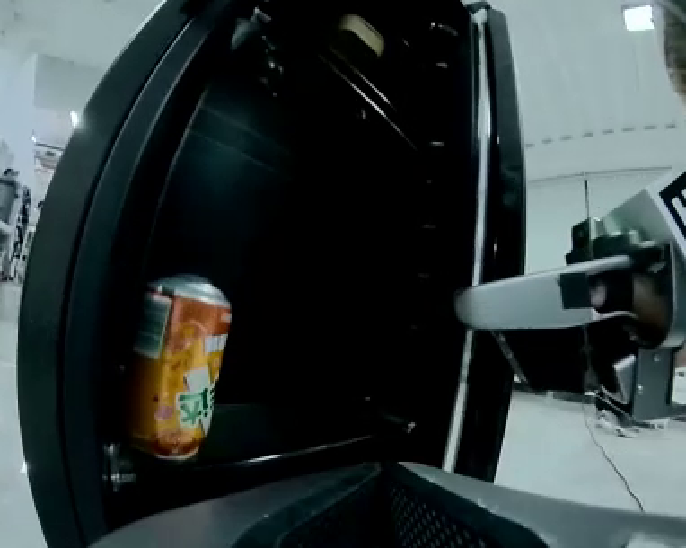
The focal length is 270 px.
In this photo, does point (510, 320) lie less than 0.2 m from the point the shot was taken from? yes
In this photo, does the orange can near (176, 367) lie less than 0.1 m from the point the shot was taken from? no
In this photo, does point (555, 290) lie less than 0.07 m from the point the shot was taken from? no
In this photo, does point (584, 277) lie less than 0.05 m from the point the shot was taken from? no
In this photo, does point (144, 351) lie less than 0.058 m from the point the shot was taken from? no
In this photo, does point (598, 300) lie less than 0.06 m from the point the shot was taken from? no
